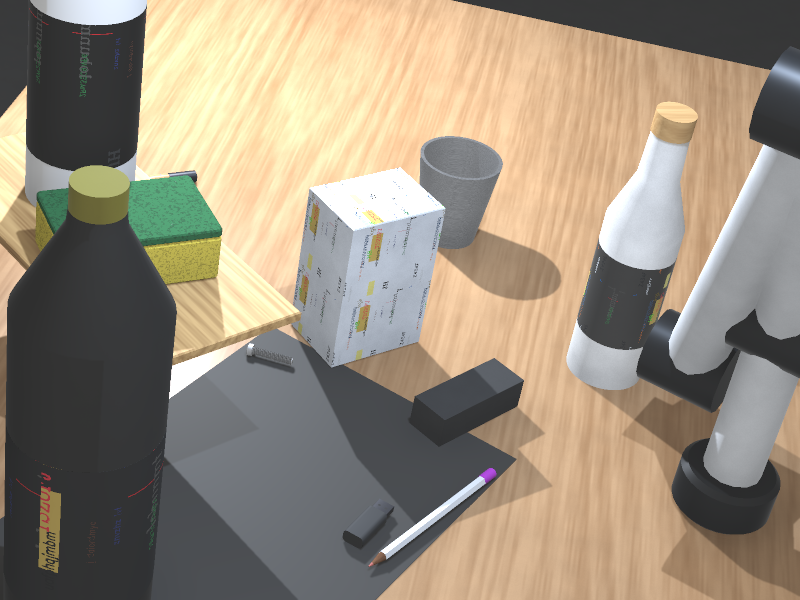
Prompt: Please tell me the depth of the spot at (333,254) as seen from the camera. Give it in cm.
Response: 116.4cm

Prompt: Please report the distance between the lens and the plug seen at (367,524). Give it in cm.
Response: 106.1cm

Prompt: Distance of the spot at (707,350) from the lens, in cm?
Response: 108.0cm

Prompt: From where this photo was taken, how far away is the cup seen at (459,191), in cm?
Response: 132.1cm

Prompt: I want to know how far the spot at (558,369) is from the camera. Give it in cm.
Response: 125.0cm

Prompt: What's the straight distance from the bottle seen at (634,258) over to the cup seen at (459,191), in cm?
Response: 20.5cm

